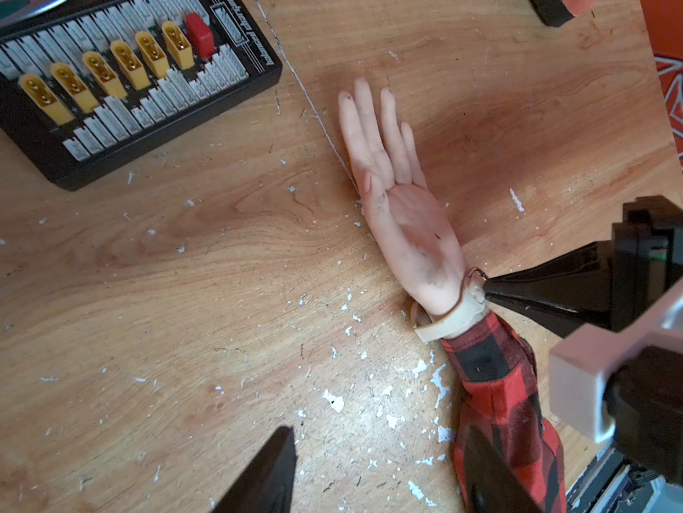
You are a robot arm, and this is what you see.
1. Tell the distance of the fingers tips to the plaid sleeve seen at 492,356.
The fingertips are 17.3 cm from the plaid sleeve seen at 492,356.
2. Aligning with the black connector board seen at 95,79. Lateral correction? Vertical correction?
15.0 cm left and 9.7 cm up in the tool frame.
3. Along the tool's pointing axis, how far past the tip is the black connector board seen at 95,79?
Estimated 12.5 cm.
